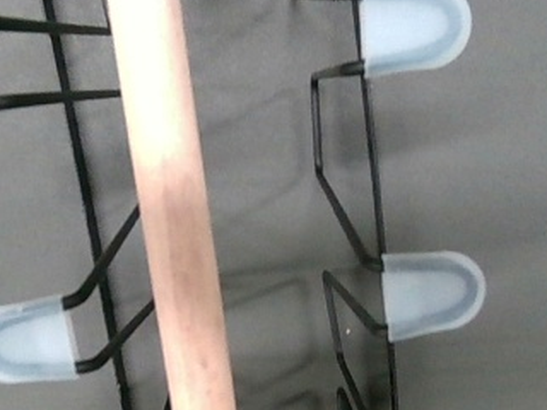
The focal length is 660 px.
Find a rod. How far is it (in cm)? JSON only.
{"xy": [173, 245], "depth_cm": 12.5}
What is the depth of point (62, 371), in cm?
15.3
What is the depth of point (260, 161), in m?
0.30
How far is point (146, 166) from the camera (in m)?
0.12
